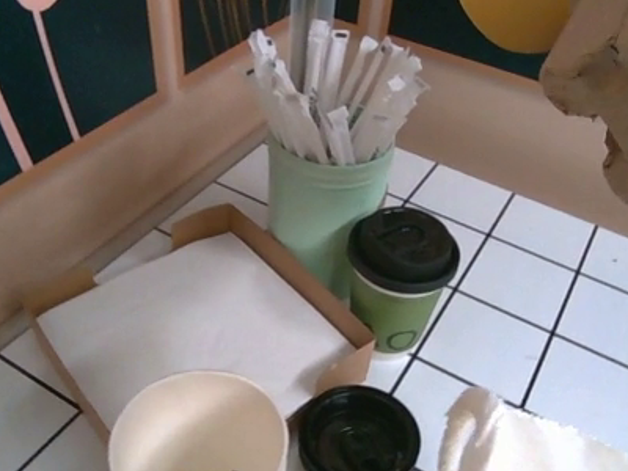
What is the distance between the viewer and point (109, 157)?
24.01 inches

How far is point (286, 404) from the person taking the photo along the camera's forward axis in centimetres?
47.0

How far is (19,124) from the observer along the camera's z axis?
1.659 ft

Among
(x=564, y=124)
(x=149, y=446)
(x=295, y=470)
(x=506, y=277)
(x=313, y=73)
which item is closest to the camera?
(x=149, y=446)

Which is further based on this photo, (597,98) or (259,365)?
(259,365)

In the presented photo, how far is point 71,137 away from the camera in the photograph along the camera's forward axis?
0.56 metres

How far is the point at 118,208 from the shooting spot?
2.125ft

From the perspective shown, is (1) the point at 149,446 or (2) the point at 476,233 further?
(2) the point at 476,233

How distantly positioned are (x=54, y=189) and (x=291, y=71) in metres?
0.41

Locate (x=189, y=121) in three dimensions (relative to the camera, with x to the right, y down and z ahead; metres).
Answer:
(-0.139, -0.126, 0.701)

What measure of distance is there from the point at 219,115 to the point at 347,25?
213 millimetres

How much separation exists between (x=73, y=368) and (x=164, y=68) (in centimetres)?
31.4

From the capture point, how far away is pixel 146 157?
0.66m

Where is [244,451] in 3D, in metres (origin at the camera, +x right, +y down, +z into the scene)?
(-0.035, 0.110, 0.309)

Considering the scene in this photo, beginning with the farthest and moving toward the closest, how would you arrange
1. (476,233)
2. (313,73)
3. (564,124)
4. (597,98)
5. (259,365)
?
(564,124) > (476,233) > (313,73) > (259,365) > (597,98)

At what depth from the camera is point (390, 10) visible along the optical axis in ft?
2.55

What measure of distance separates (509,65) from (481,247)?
0.23 metres

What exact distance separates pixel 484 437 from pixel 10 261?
0.55 metres

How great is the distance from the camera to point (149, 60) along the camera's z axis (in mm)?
610

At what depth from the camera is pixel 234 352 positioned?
1.643 feet

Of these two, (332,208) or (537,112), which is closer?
(332,208)

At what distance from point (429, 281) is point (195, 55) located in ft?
1.22

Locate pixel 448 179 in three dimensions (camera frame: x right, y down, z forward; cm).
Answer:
(16.3, -6.7, 75.7)
